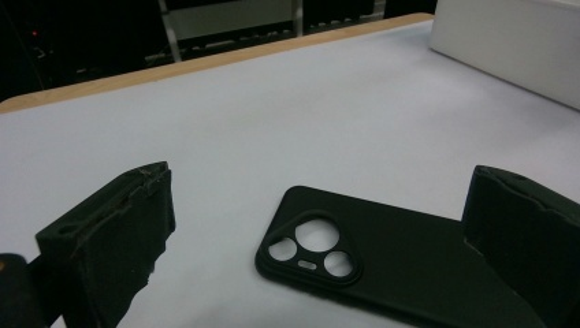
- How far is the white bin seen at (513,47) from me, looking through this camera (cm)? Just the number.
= 34.0
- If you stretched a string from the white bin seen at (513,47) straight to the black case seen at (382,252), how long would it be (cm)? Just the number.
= 32.0
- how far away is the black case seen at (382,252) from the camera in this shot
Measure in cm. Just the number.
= 18.1
